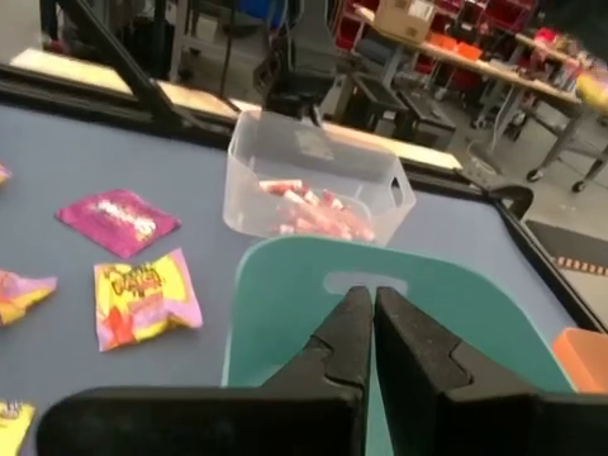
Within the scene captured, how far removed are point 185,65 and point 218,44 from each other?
0.416 m

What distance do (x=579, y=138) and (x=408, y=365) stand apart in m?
4.299

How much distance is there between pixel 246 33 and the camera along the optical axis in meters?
2.884

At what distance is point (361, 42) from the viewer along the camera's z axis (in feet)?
11.265

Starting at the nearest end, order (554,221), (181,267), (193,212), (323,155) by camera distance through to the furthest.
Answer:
1. (181,267)
2. (193,212)
3. (323,155)
4. (554,221)

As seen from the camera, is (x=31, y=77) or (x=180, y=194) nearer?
(x=180, y=194)

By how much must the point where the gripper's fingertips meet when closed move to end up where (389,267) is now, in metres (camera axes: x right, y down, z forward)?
(0.038, 0.007, 0.162)

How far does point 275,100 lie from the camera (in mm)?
525

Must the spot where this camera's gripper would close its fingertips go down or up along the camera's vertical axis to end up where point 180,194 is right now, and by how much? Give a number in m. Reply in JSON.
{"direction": "up", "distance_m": 0.055}

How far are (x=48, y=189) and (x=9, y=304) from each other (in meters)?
0.165

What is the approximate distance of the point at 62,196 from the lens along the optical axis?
0.396 metres

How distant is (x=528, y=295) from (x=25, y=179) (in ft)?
1.832

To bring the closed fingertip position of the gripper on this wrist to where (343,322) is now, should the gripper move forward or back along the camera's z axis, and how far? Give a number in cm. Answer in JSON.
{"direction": "back", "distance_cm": 2.8}

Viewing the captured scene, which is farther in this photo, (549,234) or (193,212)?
(549,234)

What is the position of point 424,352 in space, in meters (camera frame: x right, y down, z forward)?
(0.020, 0.021, 0.068)

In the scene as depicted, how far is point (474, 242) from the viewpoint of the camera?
1.793ft

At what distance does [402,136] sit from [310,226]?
188.7cm

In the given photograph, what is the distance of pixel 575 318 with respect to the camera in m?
0.471

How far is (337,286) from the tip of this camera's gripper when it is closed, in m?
0.174

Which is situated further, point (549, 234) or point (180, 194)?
point (549, 234)

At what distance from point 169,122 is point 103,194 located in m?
0.155

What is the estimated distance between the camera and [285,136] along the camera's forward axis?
534 mm

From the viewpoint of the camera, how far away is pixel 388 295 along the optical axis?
97 millimetres

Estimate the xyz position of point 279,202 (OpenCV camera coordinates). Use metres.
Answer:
(-0.023, -0.026, 0.409)

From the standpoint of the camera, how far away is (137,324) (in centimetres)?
29.8

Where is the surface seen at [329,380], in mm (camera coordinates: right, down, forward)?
(4, 22, 59)

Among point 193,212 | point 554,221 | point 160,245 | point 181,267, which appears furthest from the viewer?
point 554,221
